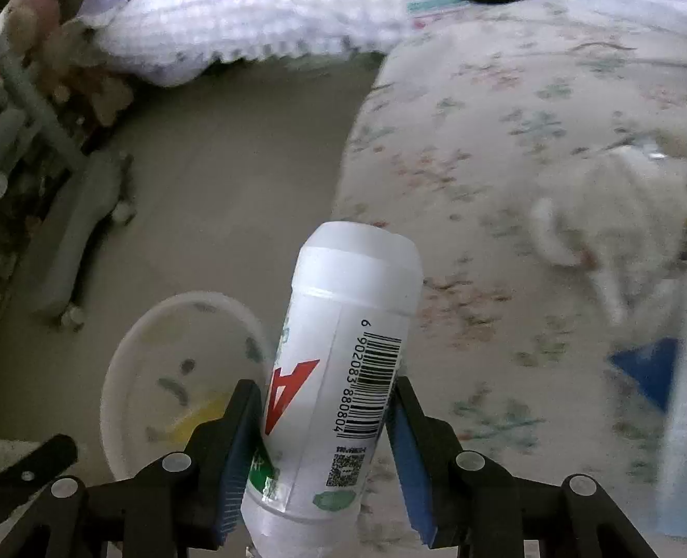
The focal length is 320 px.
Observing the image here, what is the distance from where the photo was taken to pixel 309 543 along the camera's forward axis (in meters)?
0.088

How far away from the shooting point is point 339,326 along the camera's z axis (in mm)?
89

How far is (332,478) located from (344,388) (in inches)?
1.20

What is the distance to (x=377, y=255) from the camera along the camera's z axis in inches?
3.53

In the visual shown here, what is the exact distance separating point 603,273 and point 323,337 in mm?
139

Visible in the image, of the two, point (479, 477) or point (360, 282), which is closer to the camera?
point (479, 477)

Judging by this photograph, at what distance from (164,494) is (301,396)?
1.83 inches

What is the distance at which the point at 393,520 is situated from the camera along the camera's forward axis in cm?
15.5

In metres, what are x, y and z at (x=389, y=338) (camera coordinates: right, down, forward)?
(0.013, 0.017, 0.092)

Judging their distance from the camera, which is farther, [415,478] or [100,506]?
[415,478]

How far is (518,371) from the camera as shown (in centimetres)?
14.9

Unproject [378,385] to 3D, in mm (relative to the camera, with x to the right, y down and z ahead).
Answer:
(10, 30, 92)

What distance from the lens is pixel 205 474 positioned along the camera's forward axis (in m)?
0.065

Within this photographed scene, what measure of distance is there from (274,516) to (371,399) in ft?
0.172

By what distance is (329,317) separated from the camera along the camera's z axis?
9.0 centimetres

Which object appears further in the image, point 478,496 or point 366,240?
point 366,240

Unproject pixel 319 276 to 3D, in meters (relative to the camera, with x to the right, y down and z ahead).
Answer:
(-0.007, -0.001, 0.092)

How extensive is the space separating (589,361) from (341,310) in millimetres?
134

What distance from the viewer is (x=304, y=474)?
88mm

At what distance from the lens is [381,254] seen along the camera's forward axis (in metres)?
0.090

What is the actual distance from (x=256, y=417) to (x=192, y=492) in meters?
0.039
